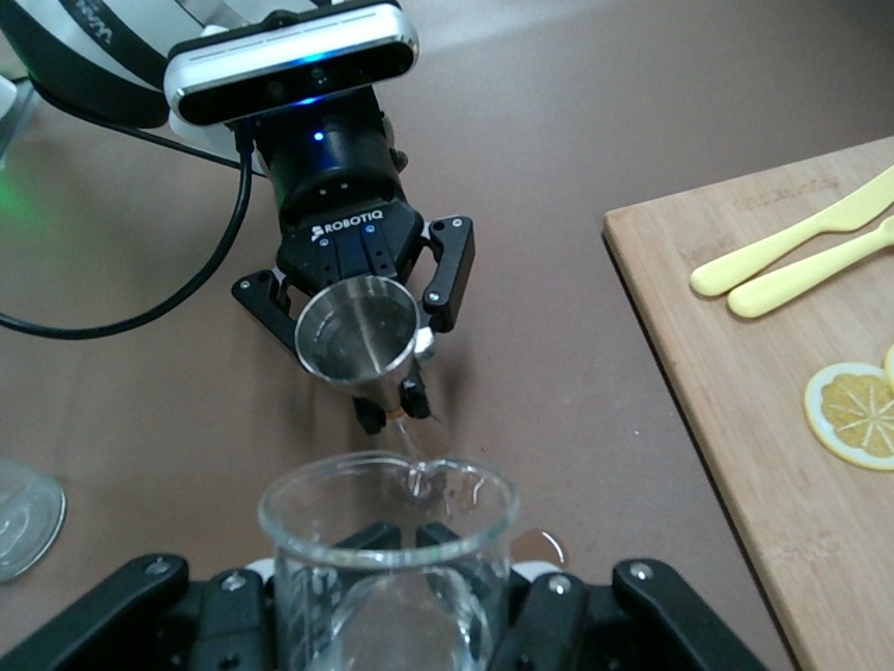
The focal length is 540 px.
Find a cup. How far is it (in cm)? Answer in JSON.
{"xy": [408, 614], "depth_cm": 8.8}
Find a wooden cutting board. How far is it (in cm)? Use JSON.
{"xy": [812, 513], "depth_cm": 26.2}
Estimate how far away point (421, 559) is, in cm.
8.9
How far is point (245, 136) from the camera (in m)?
0.241
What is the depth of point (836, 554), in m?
0.252
